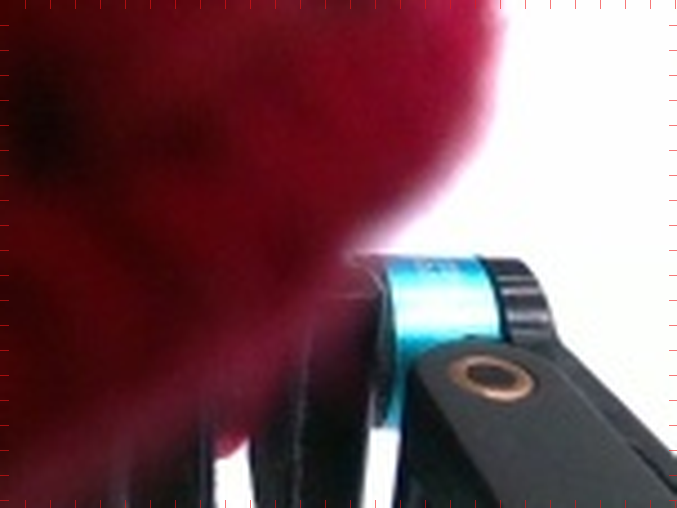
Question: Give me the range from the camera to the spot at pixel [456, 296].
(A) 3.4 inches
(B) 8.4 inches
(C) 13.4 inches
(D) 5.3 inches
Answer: (A)

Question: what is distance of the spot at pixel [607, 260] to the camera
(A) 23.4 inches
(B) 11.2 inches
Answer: (B)

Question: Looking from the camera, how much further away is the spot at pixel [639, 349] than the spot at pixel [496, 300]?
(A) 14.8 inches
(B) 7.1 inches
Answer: (B)

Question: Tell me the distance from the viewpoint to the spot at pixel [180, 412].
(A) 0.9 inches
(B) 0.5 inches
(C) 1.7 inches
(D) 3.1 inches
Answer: (D)

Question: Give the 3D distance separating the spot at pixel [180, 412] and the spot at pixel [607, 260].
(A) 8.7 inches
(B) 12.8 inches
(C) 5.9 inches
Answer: (A)

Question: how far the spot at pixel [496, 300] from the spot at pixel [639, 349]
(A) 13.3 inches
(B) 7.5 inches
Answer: (B)

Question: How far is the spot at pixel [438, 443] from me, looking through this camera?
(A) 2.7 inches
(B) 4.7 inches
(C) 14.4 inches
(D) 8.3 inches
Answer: (A)

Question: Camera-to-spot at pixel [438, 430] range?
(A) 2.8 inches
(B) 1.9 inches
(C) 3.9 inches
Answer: (A)

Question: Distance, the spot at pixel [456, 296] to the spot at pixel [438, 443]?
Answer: 0.7 inches

